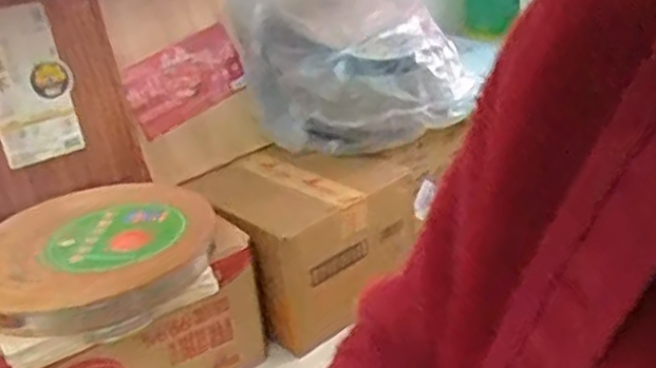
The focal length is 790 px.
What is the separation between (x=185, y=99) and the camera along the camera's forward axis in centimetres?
152.8

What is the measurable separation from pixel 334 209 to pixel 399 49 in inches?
13.45

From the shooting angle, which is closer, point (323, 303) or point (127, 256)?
point (127, 256)

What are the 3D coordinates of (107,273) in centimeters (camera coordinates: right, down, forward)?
(-29.3, 11.9, 107.0)

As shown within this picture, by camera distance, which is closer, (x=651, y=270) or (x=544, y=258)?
(x=651, y=270)

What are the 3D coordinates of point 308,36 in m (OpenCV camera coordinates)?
(-0.039, -0.306, 1.640)

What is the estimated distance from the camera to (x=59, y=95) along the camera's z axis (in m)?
1.348

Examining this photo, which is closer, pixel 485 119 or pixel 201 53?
pixel 485 119

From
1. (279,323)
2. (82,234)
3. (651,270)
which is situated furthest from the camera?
(279,323)

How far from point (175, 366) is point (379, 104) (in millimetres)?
570

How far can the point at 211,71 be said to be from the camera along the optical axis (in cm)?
158.7

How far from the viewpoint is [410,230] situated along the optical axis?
1.464m

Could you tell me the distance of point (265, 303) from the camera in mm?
1346

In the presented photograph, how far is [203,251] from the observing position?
1.126 m

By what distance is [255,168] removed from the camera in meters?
1.502

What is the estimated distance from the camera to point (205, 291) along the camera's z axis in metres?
1.159

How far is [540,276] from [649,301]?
0.035 meters

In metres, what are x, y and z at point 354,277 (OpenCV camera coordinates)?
(0.047, 0.167, 1.405)

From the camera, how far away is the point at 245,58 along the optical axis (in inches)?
62.53

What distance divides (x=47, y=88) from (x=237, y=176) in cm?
35.9

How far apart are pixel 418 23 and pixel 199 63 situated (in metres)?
0.442

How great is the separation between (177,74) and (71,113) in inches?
10.20

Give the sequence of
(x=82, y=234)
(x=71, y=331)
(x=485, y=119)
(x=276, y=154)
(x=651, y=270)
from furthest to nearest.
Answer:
(x=276, y=154), (x=82, y=234), (x=71, y=331), (x=485, y=119), (x=651, y=270)
